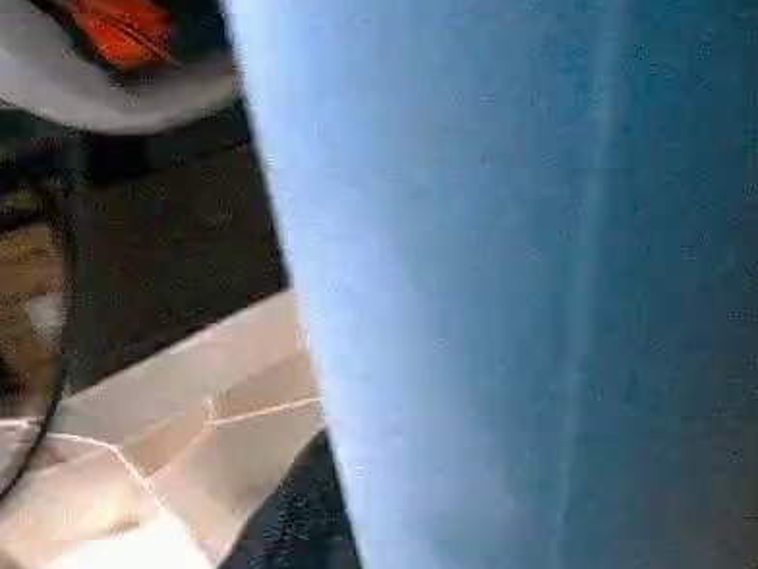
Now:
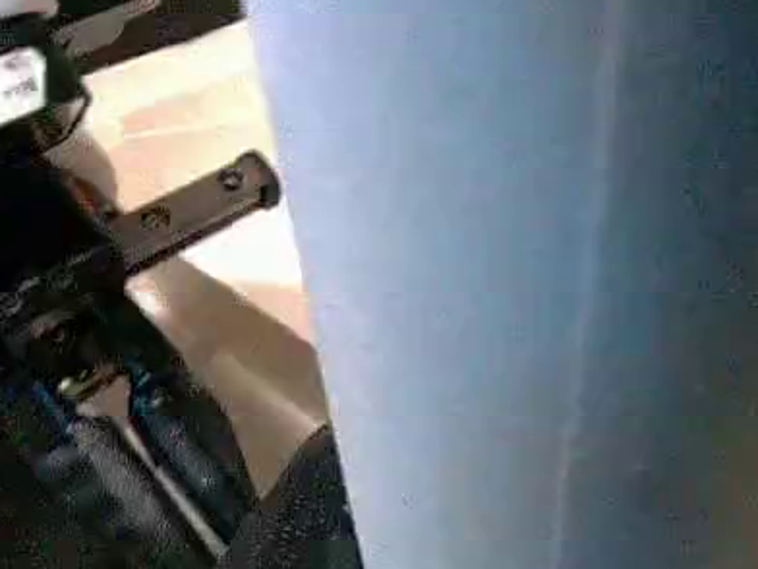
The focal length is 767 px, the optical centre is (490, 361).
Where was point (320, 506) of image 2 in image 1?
on the gripper
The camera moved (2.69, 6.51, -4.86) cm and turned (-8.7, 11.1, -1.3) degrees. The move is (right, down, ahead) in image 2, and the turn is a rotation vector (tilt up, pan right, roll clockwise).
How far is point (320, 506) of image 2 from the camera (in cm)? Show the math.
Same point in image 1: it moves with the camera, so can't triangulate
Estimated depth ≈ 8.4 cm
